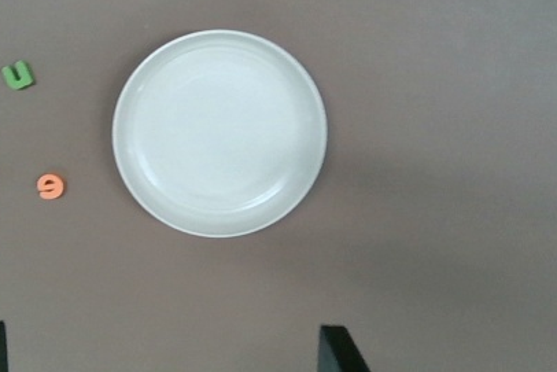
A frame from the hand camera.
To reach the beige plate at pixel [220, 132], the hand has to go right.
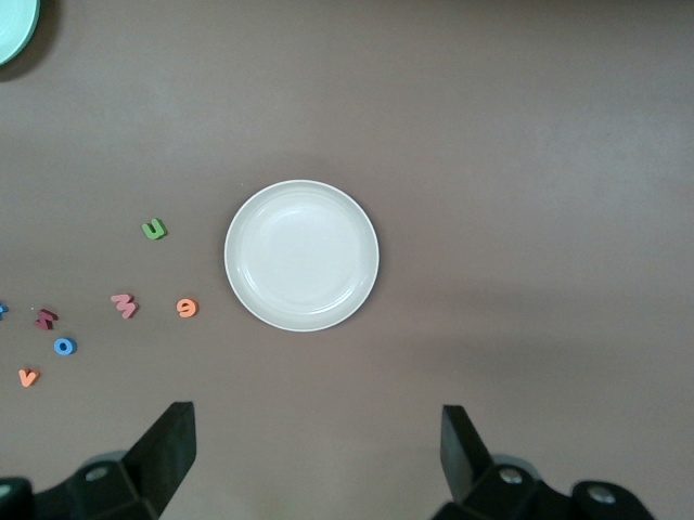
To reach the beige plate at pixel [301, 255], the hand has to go left.
